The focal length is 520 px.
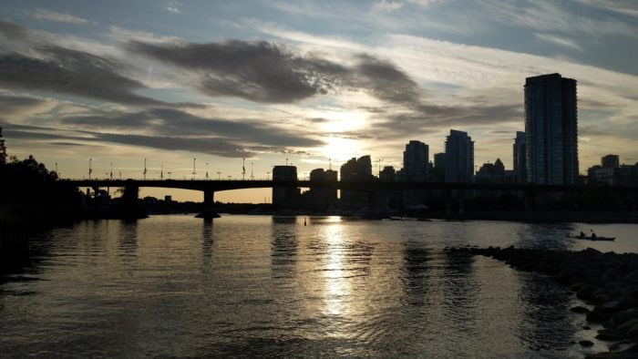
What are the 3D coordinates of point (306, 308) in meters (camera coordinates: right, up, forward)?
(-0.67, -7.01, 28.03)

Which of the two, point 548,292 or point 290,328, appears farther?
point 548,292

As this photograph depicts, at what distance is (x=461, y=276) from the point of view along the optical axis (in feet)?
135

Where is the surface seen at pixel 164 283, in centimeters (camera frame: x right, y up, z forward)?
(-1082, -731, 3609)

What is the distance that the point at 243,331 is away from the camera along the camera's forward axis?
22906 millimetres

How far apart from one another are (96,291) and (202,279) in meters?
7.95

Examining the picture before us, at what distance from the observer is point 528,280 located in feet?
130

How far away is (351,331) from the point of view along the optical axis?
75.9ft

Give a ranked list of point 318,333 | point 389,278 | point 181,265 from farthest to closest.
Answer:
point 181,265, point 389,278, point 318,333

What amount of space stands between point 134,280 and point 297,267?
15.0 meters

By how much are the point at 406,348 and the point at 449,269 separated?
27.1 metres

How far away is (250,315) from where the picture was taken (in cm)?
2595

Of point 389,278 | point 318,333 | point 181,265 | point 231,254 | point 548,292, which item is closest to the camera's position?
point 318,333

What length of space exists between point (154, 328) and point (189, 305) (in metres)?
5.15

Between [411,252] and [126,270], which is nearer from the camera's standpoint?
[126,270]

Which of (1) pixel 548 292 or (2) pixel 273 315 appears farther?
(1) pixel 548 292

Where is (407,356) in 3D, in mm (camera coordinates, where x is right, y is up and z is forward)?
(3354, -6691, 19453)

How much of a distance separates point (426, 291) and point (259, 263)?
806 inches

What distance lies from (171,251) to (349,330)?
45.0 meters

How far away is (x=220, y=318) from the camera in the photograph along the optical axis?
25.3m

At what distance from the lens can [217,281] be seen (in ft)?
123

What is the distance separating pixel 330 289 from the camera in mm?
34656

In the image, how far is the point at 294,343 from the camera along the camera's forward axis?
20969mm
